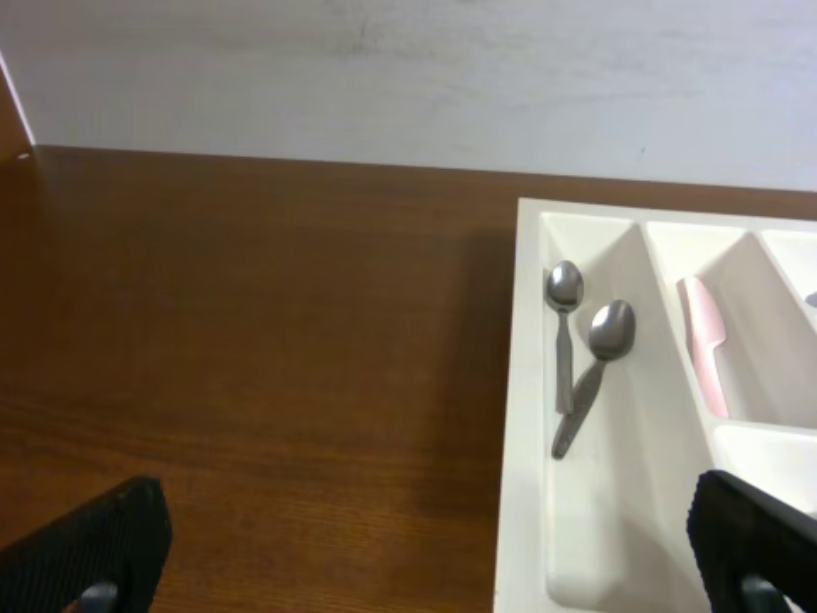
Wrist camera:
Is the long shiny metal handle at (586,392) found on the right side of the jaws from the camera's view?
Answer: Yes
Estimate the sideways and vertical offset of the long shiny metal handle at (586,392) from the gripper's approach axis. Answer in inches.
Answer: Right: 3.7 inches, then down: 4.8 inches
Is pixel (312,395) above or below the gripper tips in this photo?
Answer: Above
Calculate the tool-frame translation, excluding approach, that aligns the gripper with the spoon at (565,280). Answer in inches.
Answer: Right: 3.8 inches, then down: 3.5 inches
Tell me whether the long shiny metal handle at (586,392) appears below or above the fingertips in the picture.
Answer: Above
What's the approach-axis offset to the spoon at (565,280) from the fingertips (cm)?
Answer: 30.4 centimetres
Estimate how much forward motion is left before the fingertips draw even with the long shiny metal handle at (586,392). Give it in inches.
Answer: 8.2 inches
